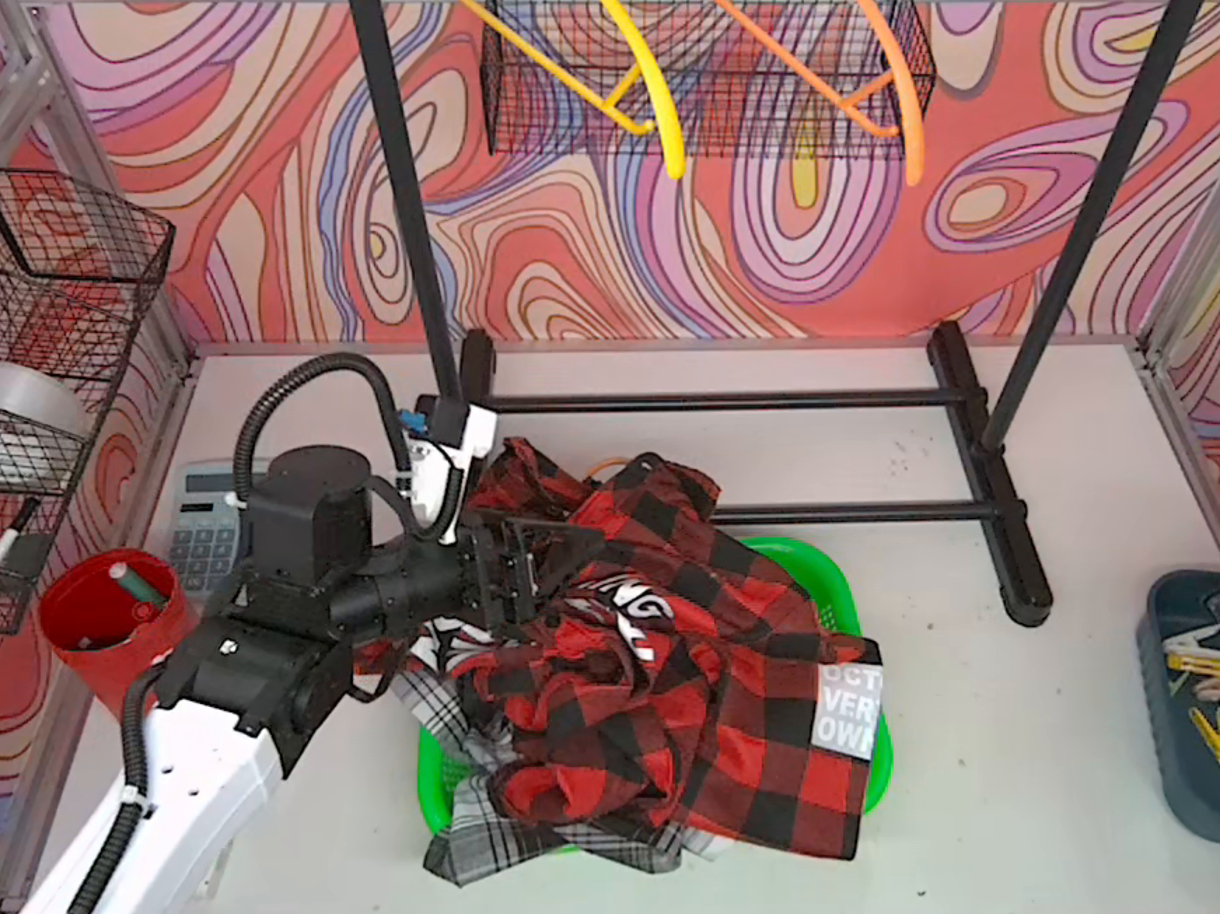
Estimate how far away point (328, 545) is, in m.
0.575
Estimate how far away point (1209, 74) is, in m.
1.001
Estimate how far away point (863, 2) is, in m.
0.611
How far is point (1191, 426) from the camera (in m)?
1.216
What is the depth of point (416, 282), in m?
0.889
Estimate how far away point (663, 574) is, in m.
0.790
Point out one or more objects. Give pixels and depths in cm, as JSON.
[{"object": "grey tape roll", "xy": [23, 424], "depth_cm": 71.4}]
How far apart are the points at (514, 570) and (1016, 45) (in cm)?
73.2
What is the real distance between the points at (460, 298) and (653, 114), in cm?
64.0
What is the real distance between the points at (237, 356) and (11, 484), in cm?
50.9
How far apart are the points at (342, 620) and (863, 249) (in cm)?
78.7
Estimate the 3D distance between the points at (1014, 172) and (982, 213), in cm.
5.5
